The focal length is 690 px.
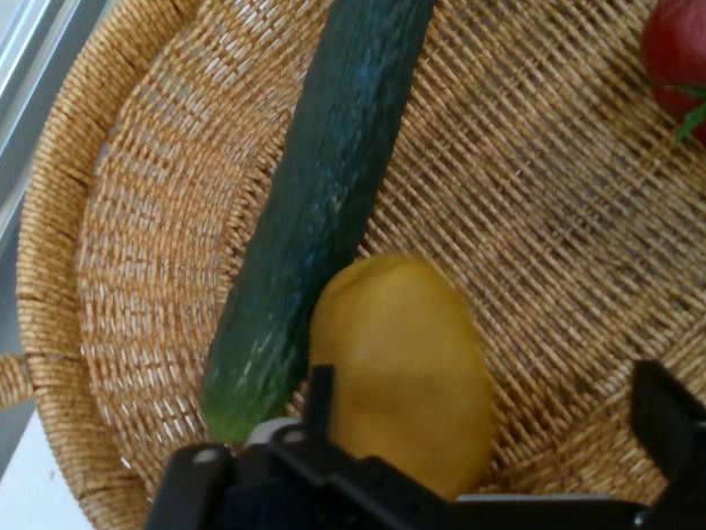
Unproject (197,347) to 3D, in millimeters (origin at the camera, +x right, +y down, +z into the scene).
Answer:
(-66, 35, 295)

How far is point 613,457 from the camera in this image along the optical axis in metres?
0.234

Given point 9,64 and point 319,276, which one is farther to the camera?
point 9,64

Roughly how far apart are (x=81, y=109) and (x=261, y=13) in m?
0.083

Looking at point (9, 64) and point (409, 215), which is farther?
point (9, 64)

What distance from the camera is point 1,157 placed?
417 millimetres

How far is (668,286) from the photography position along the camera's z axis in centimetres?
24.5

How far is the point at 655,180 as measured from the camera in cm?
25.3

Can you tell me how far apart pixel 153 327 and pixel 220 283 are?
0.111 feet

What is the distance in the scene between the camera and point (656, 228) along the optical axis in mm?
250

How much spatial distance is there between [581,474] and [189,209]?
7.48 inches

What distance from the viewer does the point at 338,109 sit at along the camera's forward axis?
0.241 metres

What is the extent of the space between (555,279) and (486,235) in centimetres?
3.1

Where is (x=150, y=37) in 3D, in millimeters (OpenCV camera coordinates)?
(-81, -91, 278)

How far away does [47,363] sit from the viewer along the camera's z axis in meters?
0.273

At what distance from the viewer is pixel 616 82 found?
0.861 ft

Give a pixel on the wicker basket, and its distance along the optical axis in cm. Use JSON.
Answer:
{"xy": [44, 257], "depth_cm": 28.0}
